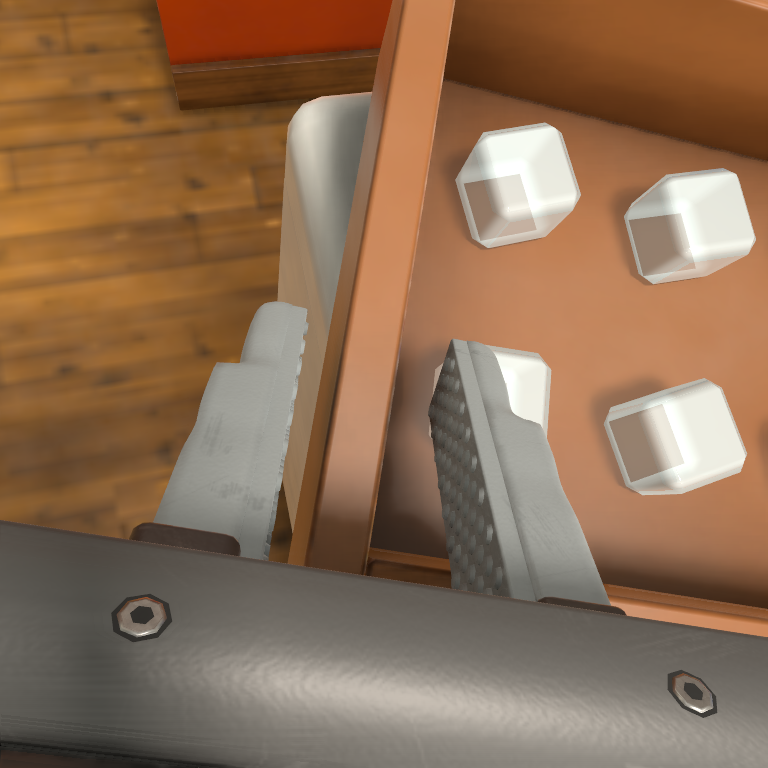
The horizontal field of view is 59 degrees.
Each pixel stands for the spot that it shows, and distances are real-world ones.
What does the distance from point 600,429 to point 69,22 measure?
1.22 metres

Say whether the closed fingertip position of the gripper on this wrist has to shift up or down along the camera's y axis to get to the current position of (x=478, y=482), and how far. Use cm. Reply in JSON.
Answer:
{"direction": "down", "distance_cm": 2.1}

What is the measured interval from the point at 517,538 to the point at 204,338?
39.39 inches

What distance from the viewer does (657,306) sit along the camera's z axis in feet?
0.70

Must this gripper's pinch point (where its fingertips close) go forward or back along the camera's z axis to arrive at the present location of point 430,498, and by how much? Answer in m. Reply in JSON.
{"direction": "forward", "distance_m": 0.039}

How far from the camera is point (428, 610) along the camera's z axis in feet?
0.21

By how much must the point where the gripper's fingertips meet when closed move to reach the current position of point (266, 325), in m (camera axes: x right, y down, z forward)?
(-0.020, -0.006, -0.020)

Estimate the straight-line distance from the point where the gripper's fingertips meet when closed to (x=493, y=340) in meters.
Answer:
0.06

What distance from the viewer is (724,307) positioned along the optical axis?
21.9 cm

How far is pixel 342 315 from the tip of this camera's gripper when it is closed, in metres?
0.01

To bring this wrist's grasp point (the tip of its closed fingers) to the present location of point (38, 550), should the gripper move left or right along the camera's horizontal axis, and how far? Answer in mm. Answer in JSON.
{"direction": "left", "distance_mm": 28}

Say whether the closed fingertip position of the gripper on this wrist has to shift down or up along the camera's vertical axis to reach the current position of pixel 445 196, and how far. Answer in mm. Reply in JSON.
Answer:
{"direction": "up", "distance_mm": 53}

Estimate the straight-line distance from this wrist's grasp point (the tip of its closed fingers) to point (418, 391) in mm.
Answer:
47

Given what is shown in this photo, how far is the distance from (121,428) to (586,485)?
3.023ft

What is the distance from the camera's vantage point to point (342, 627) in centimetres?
6.1

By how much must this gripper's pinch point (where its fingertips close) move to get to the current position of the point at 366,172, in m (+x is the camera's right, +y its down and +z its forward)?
(-0.001, -0.046, 0.013)

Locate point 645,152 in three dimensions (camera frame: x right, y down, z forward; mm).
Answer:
(86, -76, 224)

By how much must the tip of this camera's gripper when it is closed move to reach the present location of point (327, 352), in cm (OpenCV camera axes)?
(-1.3, -0.4, 3.9)

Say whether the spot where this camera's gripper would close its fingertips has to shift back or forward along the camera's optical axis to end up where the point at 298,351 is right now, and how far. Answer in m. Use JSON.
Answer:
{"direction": "back", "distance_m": 0.024}

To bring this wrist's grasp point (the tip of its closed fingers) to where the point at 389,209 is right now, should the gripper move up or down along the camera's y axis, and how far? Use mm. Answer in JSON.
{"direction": "up", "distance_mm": 31}
